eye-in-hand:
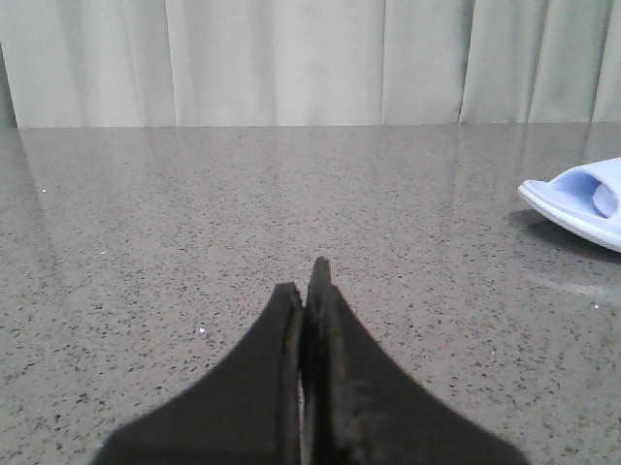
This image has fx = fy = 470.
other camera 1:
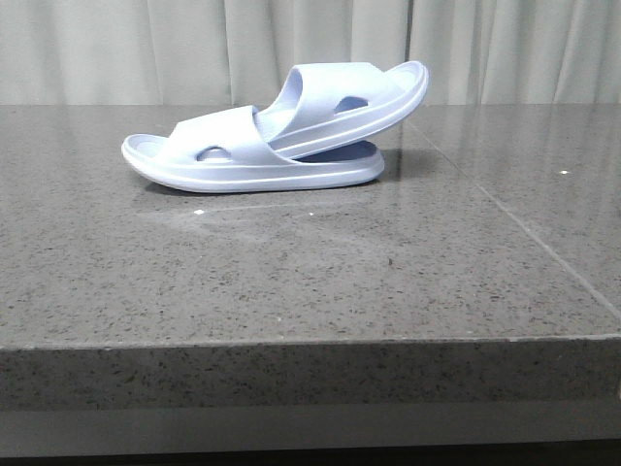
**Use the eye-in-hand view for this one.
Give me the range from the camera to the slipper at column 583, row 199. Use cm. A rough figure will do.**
38 centimetres

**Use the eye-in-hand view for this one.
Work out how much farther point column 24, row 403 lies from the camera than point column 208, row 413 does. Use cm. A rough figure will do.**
15 centimetres

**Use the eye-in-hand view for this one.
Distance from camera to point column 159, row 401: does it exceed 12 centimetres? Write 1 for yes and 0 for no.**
1

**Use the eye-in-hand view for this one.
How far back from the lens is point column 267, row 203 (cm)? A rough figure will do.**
44 centimetres

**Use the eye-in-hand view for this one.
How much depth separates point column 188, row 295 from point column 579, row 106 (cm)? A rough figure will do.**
42 centimetres

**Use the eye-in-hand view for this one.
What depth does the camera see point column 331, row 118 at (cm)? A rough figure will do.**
74 centimetres

